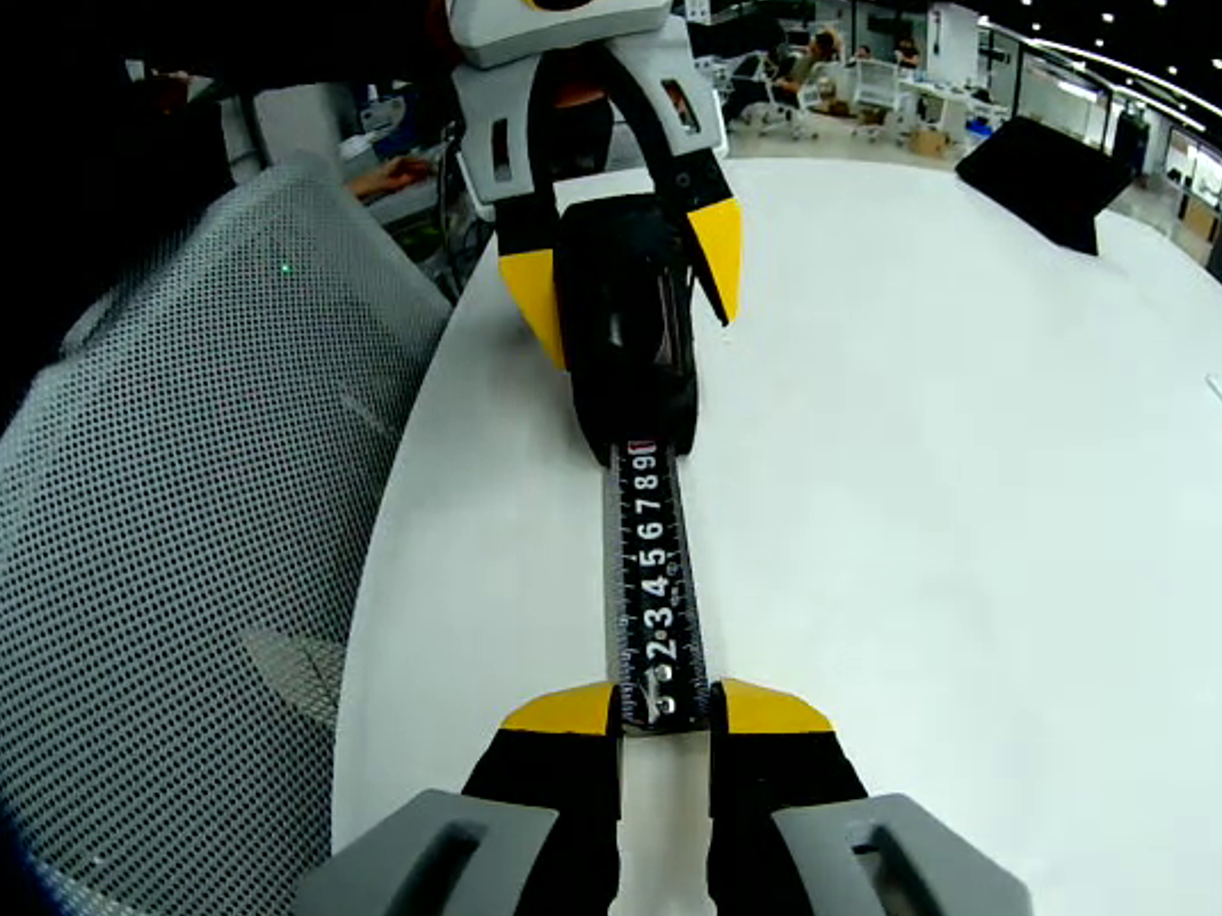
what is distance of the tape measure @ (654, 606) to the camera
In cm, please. 13 centimetres.
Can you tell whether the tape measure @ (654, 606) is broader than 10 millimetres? Yep.
